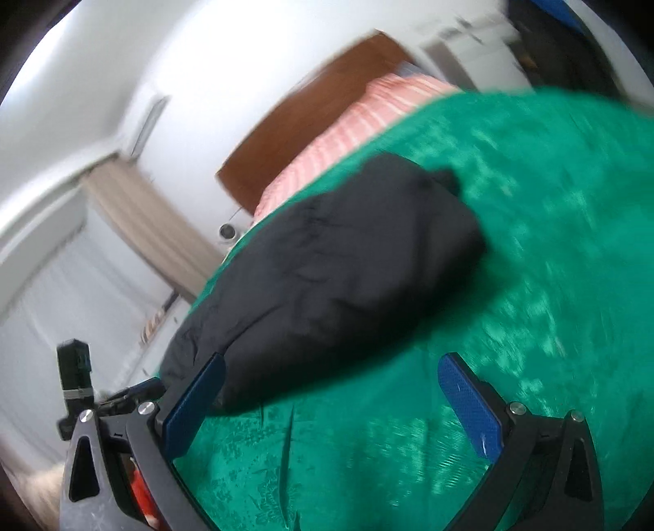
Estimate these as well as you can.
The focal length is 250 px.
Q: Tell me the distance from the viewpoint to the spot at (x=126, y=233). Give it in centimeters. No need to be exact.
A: 171 cm.
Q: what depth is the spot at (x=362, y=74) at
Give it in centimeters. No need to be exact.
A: 127 cm.
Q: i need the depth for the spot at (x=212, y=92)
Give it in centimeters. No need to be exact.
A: 149 cm.
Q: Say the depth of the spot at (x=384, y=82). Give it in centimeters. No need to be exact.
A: 120 cm.
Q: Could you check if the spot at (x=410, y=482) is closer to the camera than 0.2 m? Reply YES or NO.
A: YES.
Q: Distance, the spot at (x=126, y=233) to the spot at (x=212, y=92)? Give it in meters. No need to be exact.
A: 1.45 m.
